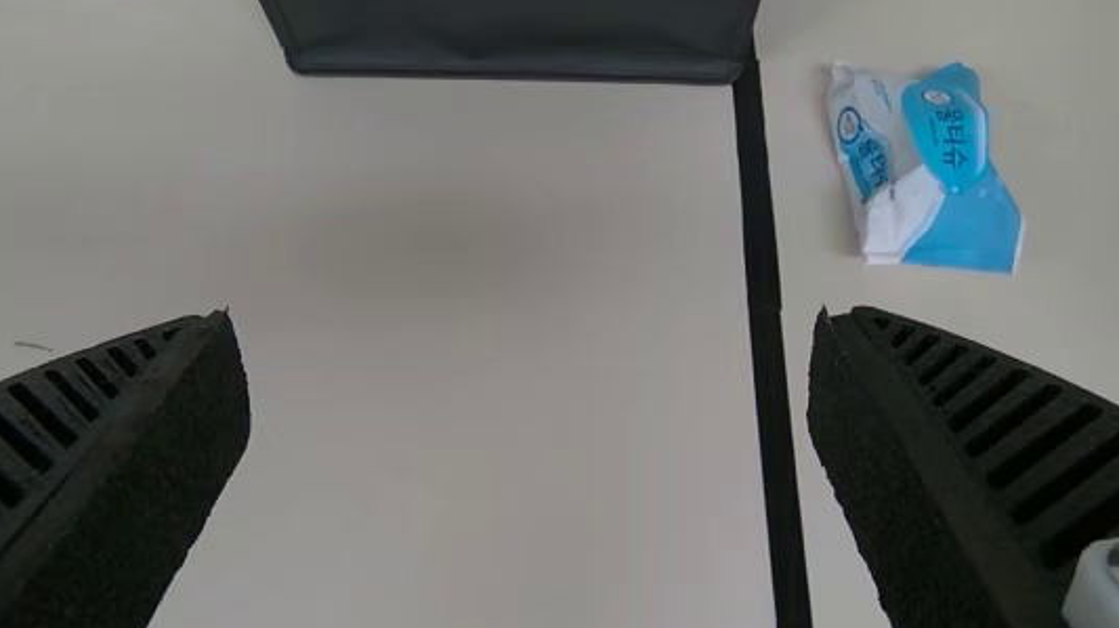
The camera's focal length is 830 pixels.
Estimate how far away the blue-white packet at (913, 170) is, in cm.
44.7
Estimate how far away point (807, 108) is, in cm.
53.2
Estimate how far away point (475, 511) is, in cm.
42.2
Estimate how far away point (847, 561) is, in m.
0.414
